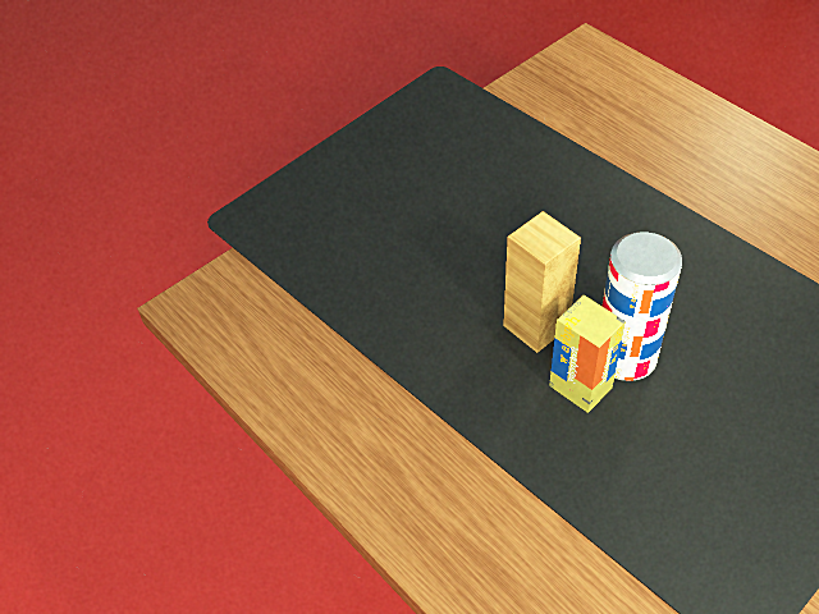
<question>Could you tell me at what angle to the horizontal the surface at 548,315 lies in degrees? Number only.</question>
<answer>90</answer>
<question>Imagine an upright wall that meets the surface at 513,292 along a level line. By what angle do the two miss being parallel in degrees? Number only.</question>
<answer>0</answer>
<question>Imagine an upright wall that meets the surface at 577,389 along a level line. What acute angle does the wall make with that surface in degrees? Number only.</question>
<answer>0</answer>
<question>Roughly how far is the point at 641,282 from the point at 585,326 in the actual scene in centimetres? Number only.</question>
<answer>5.6</answer>
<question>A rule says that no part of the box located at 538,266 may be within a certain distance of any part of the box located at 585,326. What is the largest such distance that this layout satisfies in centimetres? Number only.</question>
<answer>2.8</answer>
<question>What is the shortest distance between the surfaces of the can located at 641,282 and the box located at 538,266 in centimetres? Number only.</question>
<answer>3.0</answer>
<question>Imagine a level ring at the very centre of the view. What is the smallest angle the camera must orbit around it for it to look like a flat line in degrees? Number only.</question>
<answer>51</answer>
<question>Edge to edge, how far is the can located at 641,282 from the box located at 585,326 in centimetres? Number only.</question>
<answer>0.6</answer>
